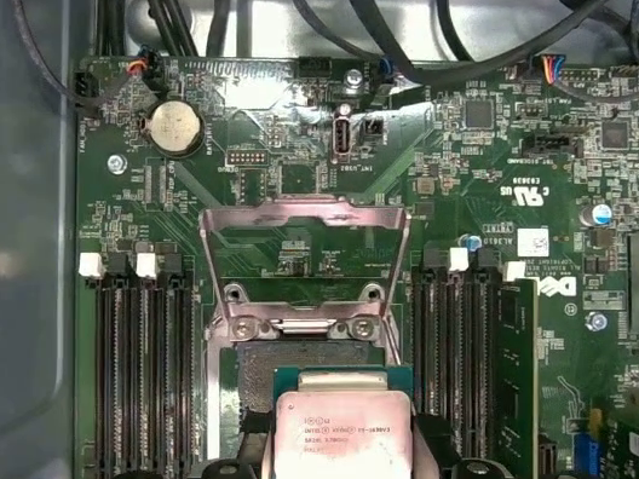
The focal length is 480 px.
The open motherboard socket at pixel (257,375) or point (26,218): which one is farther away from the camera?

the open motherboard socket at pixel (257,375)

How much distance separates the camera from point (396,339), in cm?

approximately 19.3 cm

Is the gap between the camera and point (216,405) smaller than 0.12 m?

no

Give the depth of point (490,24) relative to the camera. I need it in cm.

approximately 21.6 cm

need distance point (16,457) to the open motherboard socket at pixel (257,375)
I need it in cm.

approximately 8.4 cm

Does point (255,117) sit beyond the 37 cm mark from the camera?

no

